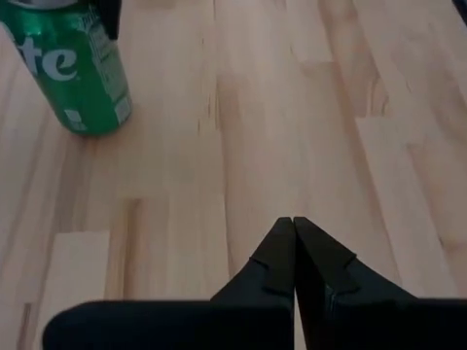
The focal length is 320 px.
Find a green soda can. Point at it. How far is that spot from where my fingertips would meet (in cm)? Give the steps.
Where the fingertips would meet: at (288, 233), depth ≈ 11.0 cm
Green soda can: at (67, 49), depth ≈ 20.4 cm
Forward = object depth − fingertip depth = 20.4 − 11.0 = 9.4 cm
Right of the fingertips ≈ -13.5 cm
Down from the fingertips ≈ -10.4 cm
Straight-line distance = √(forward² + right² + down²) = √(9.4² + (-13.5)² + (-10.4)²) = 19.5 cm
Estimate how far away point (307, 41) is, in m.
0.374
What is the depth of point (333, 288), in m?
0.061
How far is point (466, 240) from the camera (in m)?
0.279
